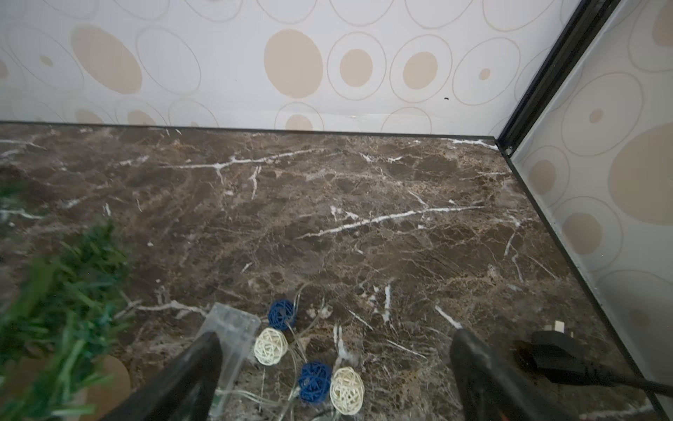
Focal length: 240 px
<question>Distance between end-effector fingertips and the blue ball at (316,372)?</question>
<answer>~5.5 in</answer>
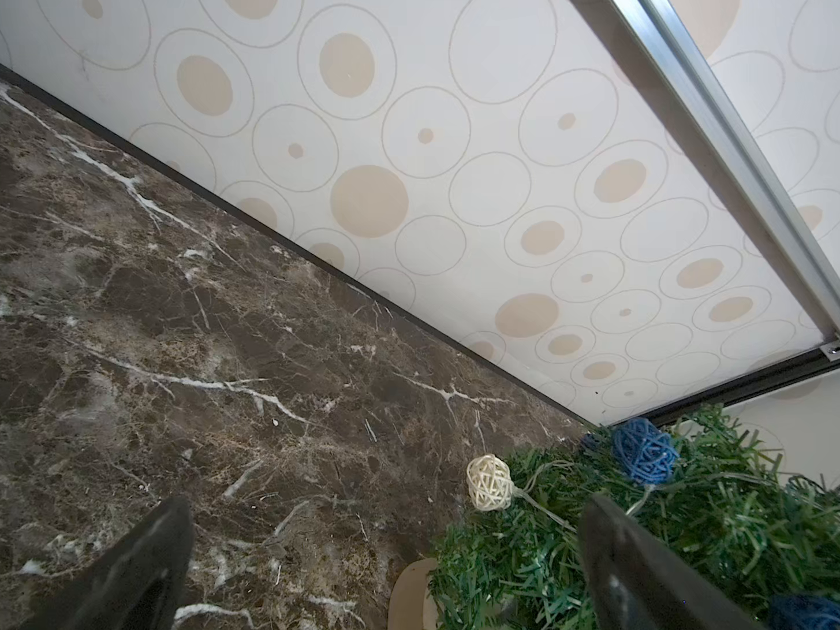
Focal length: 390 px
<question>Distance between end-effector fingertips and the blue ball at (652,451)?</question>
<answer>~7.4 in</answer>
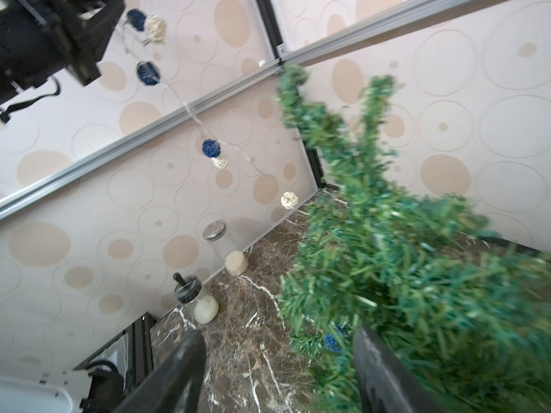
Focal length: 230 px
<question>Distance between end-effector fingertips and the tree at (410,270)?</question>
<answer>~3.3 in</answer>
